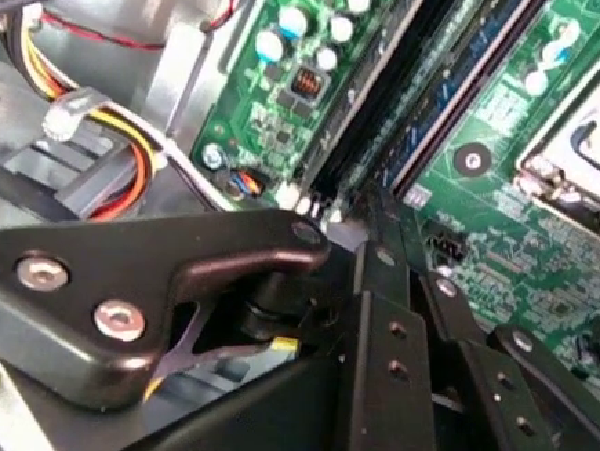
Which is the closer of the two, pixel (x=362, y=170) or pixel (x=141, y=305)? pixel (x=141, y=305)
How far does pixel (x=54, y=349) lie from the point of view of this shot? 7.1 cm
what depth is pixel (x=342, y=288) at 11.8 cm
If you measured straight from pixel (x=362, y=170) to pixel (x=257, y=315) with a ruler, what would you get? 8.1 cm
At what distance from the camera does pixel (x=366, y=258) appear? 12.4 cm
